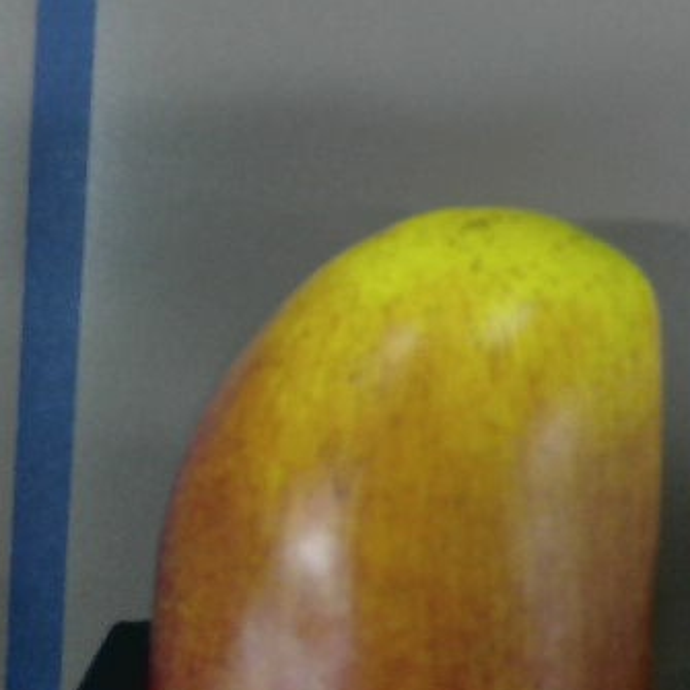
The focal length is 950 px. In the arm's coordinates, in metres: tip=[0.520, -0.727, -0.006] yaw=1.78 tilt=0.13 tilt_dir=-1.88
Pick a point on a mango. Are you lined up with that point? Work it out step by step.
Mango: pixel (425, 520)
Where the gripper would land: (442, 638)
Gap right in the picture ≈ 0.002 m
Gap up in the picture ≈ 0.037 m
Picture right, in the arm's axes = (cos(yaw), sin(yaw)) = (cos(1.78), sin(1.78)) = (-0.208, 0.978)
Picture up, in the arm's axes = (-sin(yaw), cos(yaw)) = (-0.978, -0.208)
Move = gap right × picture right + gap up × picture up = 0.002 × (-0.208, 0.978) + 0.037 × (-0.978, -0.208) = (-0.037, -0.006) m
New position = tip + move = (0.520, -0.727) + (-0.037, -0.006) = (0.483, -0.733) m
Distance to move = √((-0.037)² + (-0.006)²) = 0.037 m
Lined up (within 0.02 m)? 0.037 ≥ 0.02, so no
